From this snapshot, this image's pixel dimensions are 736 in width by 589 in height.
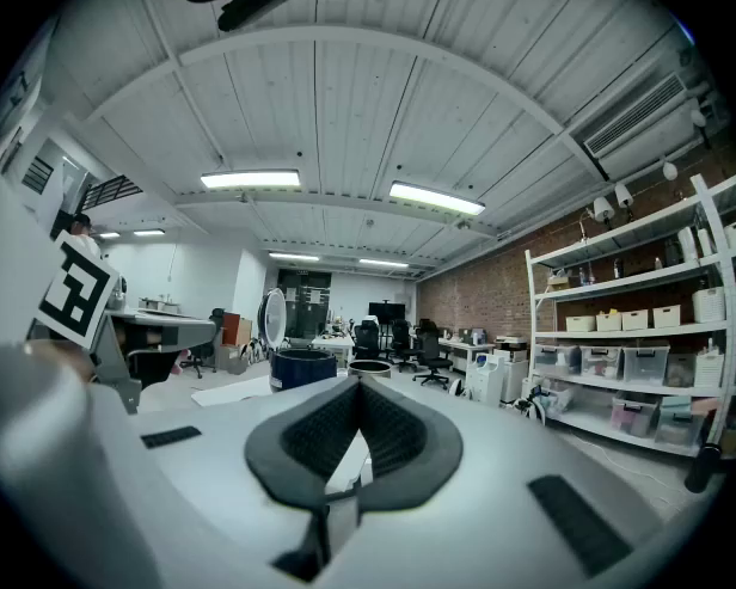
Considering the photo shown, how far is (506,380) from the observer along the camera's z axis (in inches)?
77.79

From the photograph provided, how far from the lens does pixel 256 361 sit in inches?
126.52

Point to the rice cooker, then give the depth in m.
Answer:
(300, 368), 0.605 m

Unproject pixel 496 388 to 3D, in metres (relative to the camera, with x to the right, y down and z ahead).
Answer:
(1.658, 1.228, 1.902)

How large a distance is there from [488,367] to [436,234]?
255.6cm

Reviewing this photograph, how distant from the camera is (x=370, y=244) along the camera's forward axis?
413.9 cm

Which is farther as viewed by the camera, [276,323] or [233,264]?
[233,264]

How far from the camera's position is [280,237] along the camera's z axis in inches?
148.57

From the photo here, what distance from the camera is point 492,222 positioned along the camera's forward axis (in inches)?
107.74

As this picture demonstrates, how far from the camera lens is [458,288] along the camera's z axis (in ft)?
13.212

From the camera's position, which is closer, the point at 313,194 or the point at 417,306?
the point at 313,194

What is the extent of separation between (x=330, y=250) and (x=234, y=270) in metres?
2.204

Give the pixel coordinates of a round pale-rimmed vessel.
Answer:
(369, 368)

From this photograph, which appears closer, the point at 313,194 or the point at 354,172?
the point at 354,172

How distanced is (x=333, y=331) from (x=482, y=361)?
2669 mm

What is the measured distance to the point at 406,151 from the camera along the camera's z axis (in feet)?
5.193

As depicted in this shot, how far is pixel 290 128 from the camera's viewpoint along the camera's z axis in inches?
50.08

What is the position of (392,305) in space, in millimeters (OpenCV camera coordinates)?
(760, 333, 5532)

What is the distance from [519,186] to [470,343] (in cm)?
265.5
